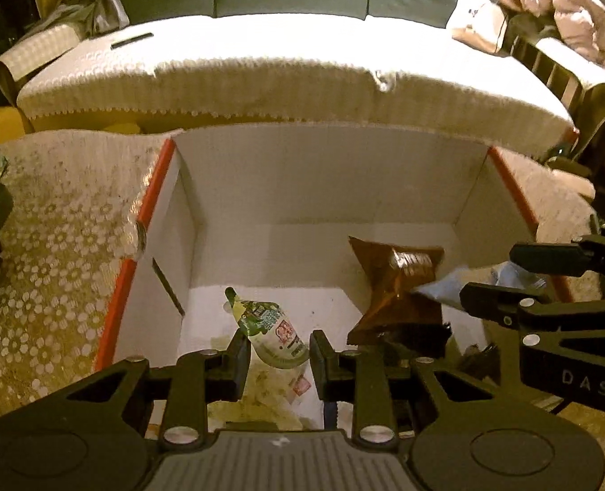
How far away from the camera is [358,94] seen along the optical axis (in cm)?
81.9

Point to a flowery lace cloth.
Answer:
(51, 250)

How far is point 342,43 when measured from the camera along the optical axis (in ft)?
2.865

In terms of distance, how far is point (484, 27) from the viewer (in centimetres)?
88.2

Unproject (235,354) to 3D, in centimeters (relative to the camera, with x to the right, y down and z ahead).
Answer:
(-2.4, 3.9, 11.2)

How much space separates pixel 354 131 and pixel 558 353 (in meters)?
0.217

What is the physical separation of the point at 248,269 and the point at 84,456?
0.253 m

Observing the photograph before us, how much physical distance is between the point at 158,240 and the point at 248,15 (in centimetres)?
129.8

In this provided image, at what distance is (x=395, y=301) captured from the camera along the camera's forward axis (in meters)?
0.224

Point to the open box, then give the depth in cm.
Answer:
(327, 182), 29.2 cm

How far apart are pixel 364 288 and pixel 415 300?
65 mm

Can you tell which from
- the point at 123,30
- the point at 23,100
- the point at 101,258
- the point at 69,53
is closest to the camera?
the point at 101,258

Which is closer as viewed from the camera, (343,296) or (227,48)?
(343,296)

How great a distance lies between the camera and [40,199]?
1.171 ft

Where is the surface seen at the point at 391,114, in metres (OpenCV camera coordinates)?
(0.246, -0.358, 0.847)

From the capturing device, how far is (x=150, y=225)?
19.9 centimetres

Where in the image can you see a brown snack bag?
(395, 290)

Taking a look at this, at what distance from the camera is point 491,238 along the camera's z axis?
26.1 centimetres

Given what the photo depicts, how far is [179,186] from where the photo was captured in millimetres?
257

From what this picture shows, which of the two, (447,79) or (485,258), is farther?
(447,79)
